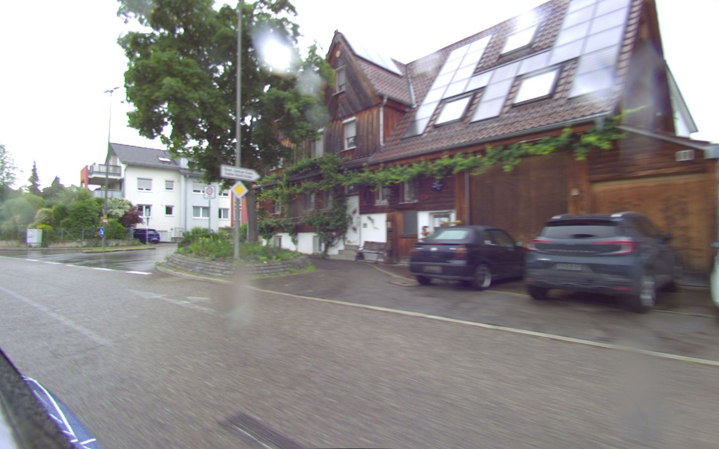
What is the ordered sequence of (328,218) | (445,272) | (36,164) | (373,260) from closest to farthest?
(445,272), (373,260), (328,218), (36,164)

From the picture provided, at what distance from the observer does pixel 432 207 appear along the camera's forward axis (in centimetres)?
1282

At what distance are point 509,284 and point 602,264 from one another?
3275 mm

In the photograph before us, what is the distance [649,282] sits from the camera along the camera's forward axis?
5382mm

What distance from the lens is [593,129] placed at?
9072 mm

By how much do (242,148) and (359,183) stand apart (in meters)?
4.73

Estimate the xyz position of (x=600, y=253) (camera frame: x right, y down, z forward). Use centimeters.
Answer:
(380, 45, 576)

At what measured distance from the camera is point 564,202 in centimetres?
1007

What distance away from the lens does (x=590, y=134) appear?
9.49m

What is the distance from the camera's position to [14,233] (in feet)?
107

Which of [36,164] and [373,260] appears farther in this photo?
[36,164]

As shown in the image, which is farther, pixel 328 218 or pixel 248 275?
pixel 328 218

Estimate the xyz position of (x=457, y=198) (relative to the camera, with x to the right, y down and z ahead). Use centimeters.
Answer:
(335, -77, 1213)

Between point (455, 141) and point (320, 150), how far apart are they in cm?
793

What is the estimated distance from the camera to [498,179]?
1143cm

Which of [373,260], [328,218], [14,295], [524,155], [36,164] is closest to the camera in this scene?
[14,295]

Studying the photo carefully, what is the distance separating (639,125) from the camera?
8468mm

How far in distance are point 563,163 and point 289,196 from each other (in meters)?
13.0

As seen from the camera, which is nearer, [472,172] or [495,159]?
[495,159]

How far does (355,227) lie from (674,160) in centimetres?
1065

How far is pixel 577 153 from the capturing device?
9686 mm

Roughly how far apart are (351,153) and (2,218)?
3899 centimetres

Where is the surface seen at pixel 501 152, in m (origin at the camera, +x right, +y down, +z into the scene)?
(4.29, -2.00, 10.89)
